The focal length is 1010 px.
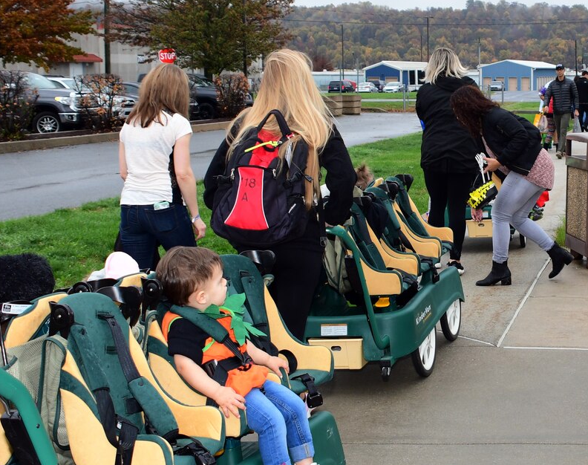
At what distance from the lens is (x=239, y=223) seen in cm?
486

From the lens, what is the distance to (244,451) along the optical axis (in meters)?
3.72

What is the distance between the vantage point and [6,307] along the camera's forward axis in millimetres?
3053

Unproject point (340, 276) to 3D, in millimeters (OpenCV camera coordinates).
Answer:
(270, 257, 5842)

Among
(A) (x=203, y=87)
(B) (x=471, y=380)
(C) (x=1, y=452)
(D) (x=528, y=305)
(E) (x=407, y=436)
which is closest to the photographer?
(C) (x=1, y=452)

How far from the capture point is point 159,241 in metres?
6.67

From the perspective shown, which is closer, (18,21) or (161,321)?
(161,321)

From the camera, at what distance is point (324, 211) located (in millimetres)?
5251

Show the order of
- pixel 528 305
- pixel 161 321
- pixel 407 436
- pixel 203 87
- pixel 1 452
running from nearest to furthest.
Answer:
pixel 1 452 < pixel 161 321 < pixel 407 436 < pixel 528 305 < pixel 203 87

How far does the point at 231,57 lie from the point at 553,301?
33.4m

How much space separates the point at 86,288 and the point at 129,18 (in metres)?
44.9

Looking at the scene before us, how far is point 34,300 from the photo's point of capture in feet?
10.3

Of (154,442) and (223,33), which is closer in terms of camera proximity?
(154,442)

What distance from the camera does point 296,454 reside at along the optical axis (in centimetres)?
366

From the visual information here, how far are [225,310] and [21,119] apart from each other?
70.8ft

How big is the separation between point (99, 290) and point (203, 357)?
467 mm

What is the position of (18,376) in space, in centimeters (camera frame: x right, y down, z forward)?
(-79, 41, 291)

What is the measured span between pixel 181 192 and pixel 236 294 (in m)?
2.48

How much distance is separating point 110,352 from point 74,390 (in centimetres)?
19

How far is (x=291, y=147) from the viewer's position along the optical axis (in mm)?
4836

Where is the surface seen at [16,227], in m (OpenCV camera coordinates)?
(-3.06, -0.05, 11.19)

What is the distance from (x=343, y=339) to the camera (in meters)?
5.75
